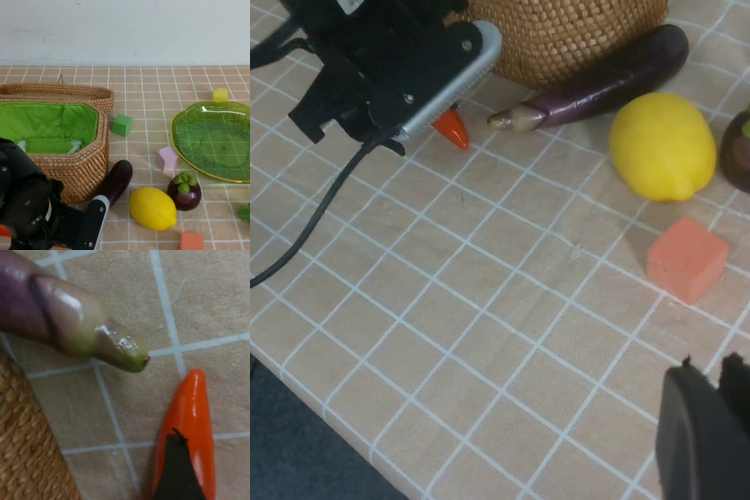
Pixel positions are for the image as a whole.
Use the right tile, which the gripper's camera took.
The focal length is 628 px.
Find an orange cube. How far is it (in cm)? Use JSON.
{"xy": [687, 259], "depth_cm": 39.7}
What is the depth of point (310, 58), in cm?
65.4
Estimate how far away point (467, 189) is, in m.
0.52
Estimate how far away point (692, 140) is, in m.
0.42
